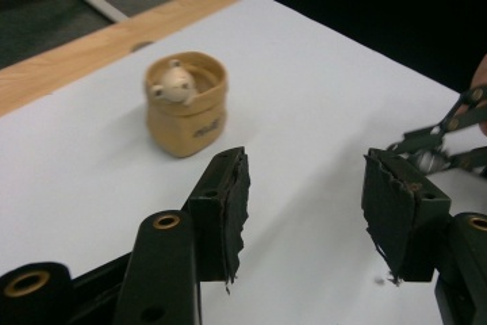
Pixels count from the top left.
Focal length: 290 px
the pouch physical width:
74 mm.
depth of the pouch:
261 mm.
